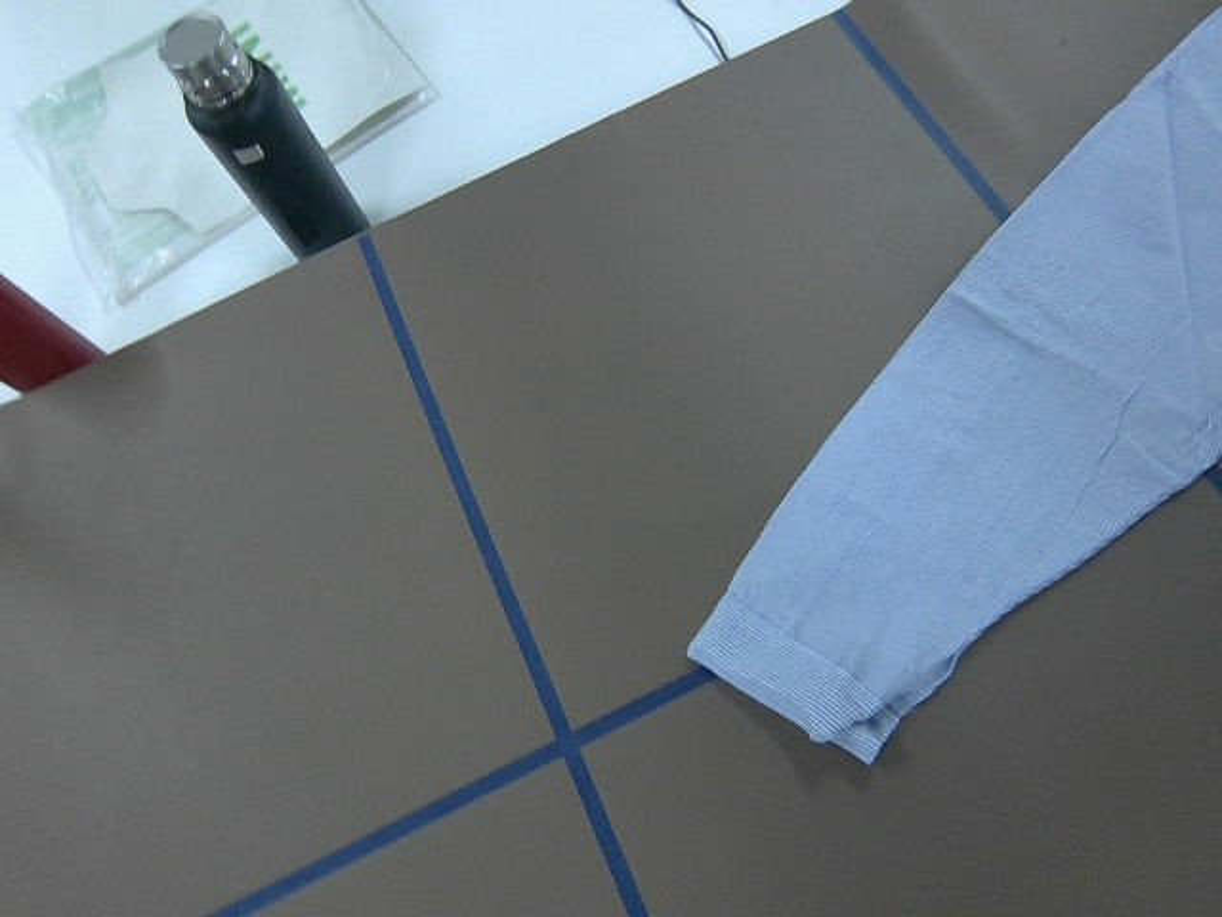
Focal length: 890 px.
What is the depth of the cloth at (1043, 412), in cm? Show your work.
Physical size ~ 17.3 cm
Opposite edges: (931, 313), (1150, 507)
Size in pixels = sqrt((1150 - 931)**2 + (507 - 313)**2) = 293 px
Distance from the camera = focal length * physical size / size in pixels = 890 * 17.3 / 293 = 52.5 cm
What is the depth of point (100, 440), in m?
0.64
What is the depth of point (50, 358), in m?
0.65
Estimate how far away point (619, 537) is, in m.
0.55
